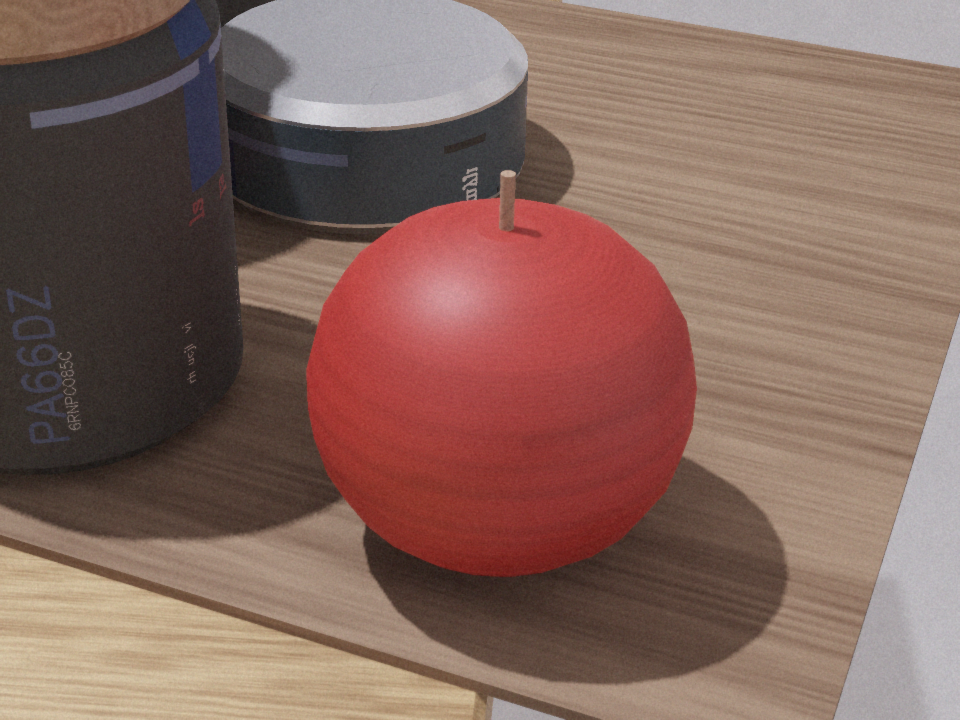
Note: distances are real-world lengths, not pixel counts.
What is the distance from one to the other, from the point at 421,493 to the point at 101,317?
0.075m

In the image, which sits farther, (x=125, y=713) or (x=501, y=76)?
(x=501, y=76)

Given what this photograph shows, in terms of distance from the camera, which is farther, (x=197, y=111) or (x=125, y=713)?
(x=197, y=111)

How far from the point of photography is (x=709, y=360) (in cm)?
35.8

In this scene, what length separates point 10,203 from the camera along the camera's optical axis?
0.280 metres

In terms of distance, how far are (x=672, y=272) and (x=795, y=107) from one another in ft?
0.354

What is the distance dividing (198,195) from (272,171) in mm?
92

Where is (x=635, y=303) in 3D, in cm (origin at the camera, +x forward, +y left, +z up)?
(26.9, -2.6, 0.9)

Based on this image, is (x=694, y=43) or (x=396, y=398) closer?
(x=396, y=398)

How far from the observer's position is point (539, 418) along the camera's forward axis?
257 millimetres

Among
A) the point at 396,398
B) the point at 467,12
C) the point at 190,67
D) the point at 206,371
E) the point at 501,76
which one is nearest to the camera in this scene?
the point at 396,398

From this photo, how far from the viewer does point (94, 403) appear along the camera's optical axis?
12.05 inches

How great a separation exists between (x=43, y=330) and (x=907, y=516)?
1379mm

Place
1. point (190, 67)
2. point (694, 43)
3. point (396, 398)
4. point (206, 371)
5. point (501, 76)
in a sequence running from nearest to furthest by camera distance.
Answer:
point (396, 398)
point (190, 67)
point (206, 371)
point (501, 76)
point (694, 43)

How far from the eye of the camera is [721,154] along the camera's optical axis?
44.5 cm

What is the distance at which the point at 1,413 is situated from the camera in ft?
0.994

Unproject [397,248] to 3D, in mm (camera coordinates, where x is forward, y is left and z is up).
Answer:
(275, 14, 19)

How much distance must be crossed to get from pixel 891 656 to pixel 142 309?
1.214 m

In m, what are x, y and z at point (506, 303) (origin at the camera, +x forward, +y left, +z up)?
(0.260, -0.004, 0.009)

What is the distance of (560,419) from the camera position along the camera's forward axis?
0.258 metres

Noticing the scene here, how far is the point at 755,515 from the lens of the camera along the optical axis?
0.312 metres

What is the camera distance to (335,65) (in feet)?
1.323

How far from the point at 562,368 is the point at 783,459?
87 mm
